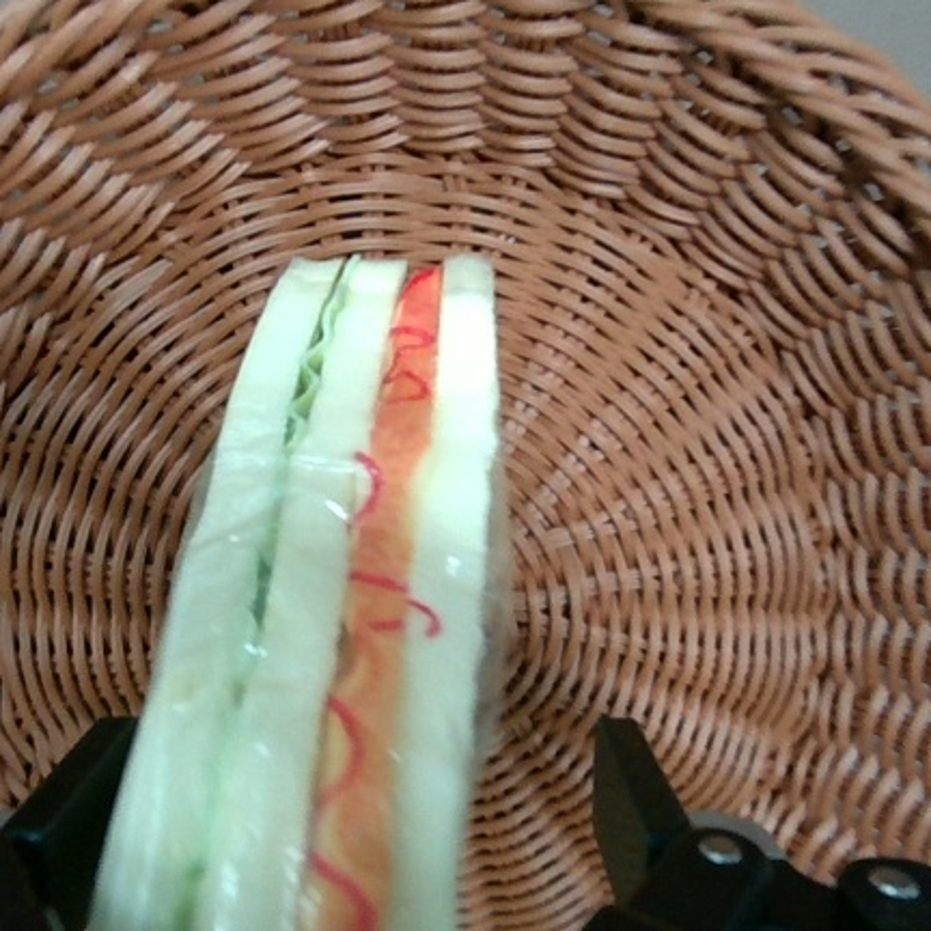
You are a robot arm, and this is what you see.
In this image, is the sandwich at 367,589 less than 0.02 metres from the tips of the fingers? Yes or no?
no

